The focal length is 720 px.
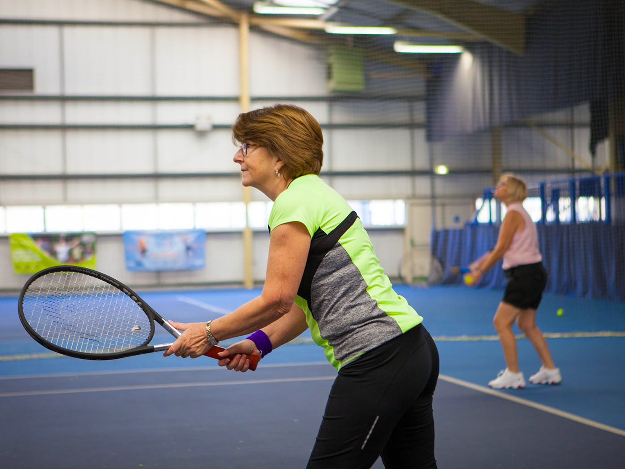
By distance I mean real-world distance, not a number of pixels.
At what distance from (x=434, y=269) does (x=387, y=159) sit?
353cm

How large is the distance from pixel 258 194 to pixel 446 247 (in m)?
5.40

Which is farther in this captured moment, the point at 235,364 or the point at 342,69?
the point at 342,69

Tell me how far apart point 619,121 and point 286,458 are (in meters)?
12.1

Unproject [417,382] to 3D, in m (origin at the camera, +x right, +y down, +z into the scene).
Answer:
(0.28, 0.40, 1.95)

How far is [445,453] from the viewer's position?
379 cm

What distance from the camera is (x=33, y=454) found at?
3851mm

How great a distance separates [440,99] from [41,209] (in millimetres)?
10784

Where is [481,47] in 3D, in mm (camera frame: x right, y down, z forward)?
(3436, -3804, 14780)

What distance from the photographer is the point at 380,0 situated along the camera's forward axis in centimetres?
1520

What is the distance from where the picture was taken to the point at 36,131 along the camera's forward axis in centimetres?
1906

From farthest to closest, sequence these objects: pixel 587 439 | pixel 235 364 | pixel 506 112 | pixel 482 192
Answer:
pixel 482 192, pixel 506 112, pixel 587 439, pixel 235 364

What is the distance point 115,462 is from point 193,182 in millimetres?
16645

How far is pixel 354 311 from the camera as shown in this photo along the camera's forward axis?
74.6 inches

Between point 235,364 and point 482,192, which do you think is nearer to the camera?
point 235,364

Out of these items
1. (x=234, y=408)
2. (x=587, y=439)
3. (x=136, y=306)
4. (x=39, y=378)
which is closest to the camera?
(x=136, y=306)

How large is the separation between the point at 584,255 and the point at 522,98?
3.30m

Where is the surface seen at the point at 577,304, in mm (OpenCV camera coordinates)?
(4671, 1229, 12843)

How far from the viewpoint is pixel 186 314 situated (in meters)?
12.5

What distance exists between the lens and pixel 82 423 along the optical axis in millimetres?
4551

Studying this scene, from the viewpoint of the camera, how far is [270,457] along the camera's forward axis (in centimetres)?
375

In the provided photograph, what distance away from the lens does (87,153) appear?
1931cm
